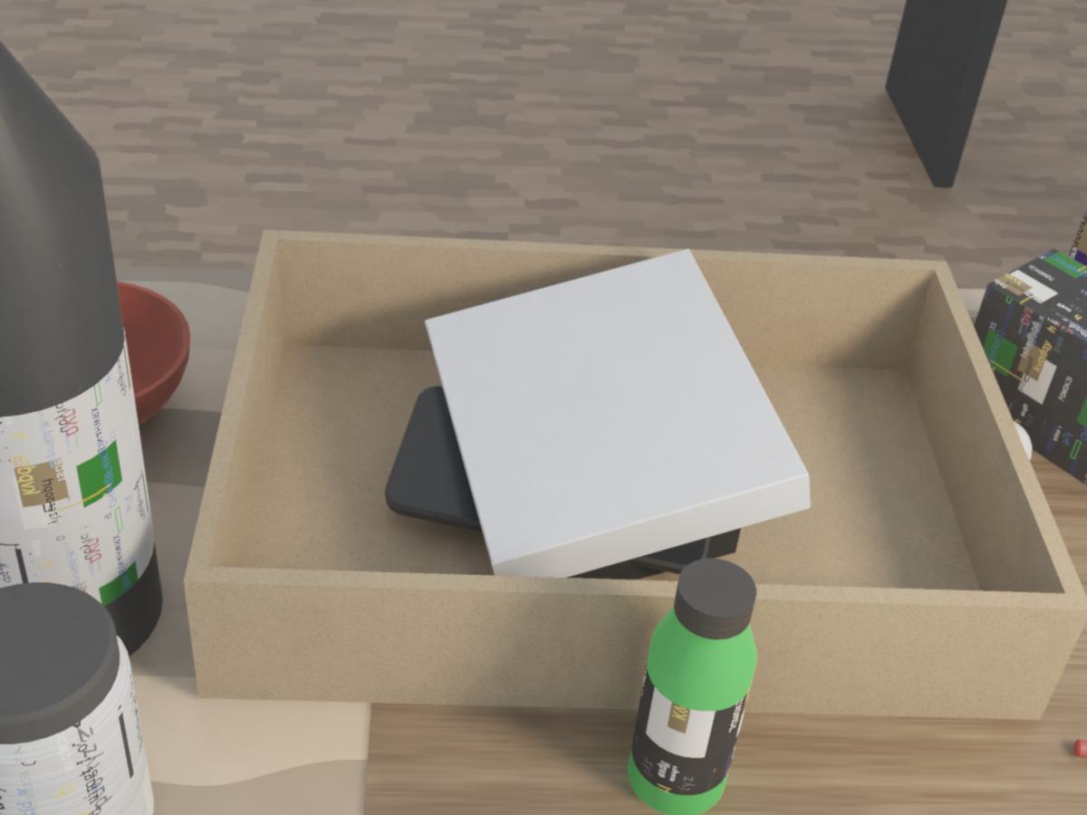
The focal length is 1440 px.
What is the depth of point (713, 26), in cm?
297.1
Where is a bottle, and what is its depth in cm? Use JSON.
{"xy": [695, 690], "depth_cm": 55.3}
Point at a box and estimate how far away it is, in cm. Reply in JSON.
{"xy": [610, 420], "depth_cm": 67.7}
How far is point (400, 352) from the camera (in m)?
0.83
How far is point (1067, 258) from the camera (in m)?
0.81
